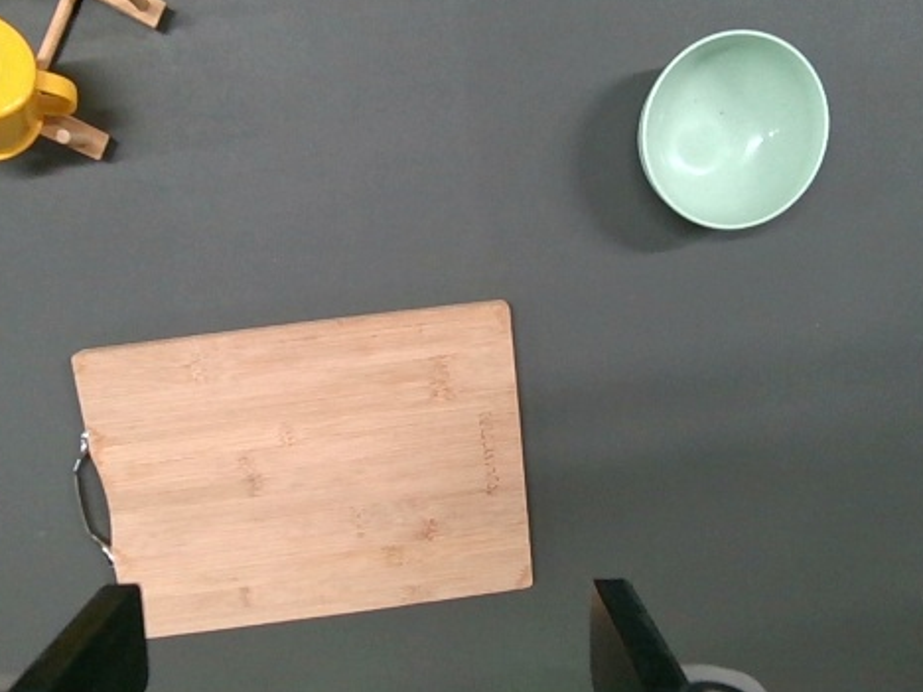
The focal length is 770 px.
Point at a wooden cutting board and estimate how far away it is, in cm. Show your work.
Location: (300, 470)
Opposite edges: (107, 495), (520, 443)
Apparent size = sqrt((520 - 107)**2 + (495 - 443)**2) = 416 px
Real size ~ 32.5 cm
Depth = focal length * real size / apparent size = 770 * 32.5 / 416 = 60.2 cm
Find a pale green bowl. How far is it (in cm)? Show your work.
Location: (734, 121)
Opposite edges: (733, 30), (733, 227)
Apparent size = 227 - 30 = 197 px
Real size ~ 13.7 cm
Depth = focal length * real size / apparent size = 770 * 13.7 / 197 = 53.5 cm
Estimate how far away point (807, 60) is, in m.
0.573
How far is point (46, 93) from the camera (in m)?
0.477
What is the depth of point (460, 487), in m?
0.608
